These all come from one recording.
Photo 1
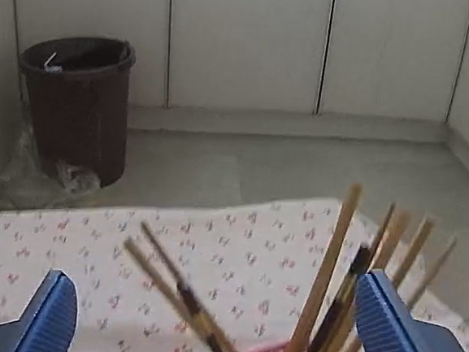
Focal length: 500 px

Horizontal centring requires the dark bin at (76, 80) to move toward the right.
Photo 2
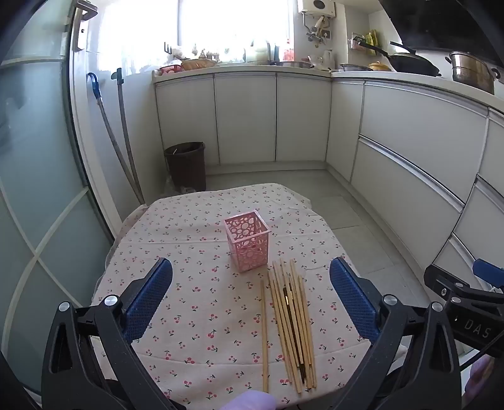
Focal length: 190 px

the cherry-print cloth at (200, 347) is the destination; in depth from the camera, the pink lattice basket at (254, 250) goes closer
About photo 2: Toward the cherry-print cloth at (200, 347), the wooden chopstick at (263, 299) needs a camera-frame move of 4.3 inches to the left, 2.4 inches down and 3.4 inches back.
